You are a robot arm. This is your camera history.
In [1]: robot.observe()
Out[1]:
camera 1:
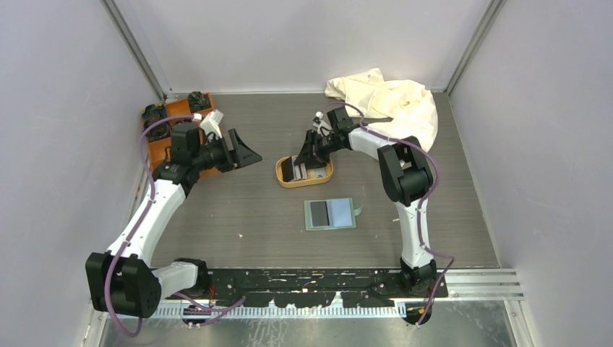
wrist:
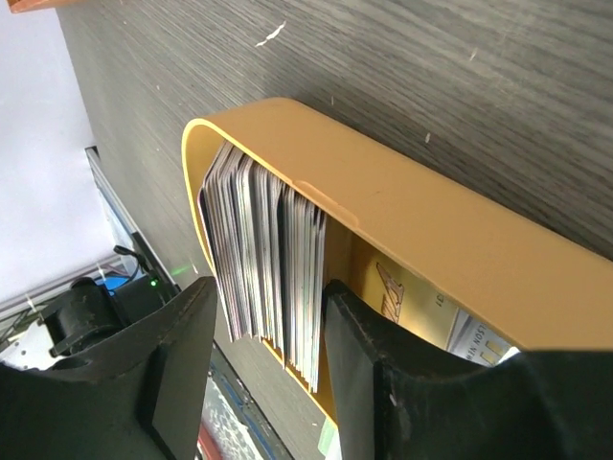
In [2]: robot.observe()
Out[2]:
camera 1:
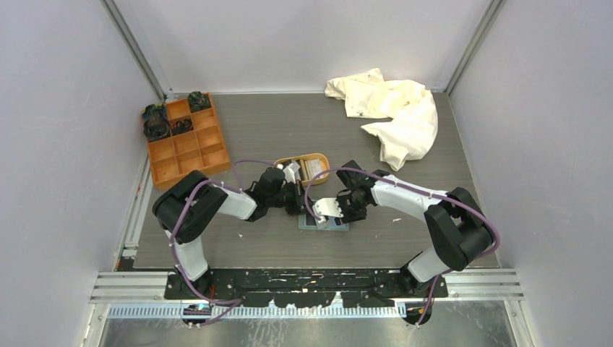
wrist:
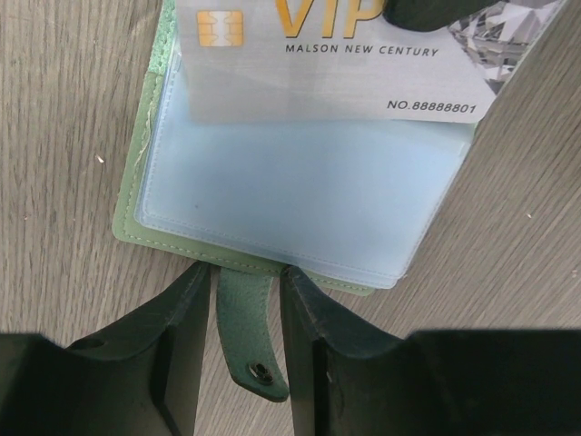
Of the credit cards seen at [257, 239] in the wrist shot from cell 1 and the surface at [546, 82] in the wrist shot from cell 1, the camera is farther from the credit cards seen at [257, 239] in the wrist shot from cell 1.
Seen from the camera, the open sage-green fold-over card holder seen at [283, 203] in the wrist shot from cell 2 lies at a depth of 13cm.
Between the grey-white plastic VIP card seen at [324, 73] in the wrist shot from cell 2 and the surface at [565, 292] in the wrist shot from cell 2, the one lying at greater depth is the surface at [565, 292] in the wrist shot from cell 2.
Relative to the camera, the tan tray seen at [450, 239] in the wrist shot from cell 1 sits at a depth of 10cm.
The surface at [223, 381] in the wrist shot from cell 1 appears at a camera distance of 51cm.
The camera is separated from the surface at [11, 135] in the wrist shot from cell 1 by 60cm.
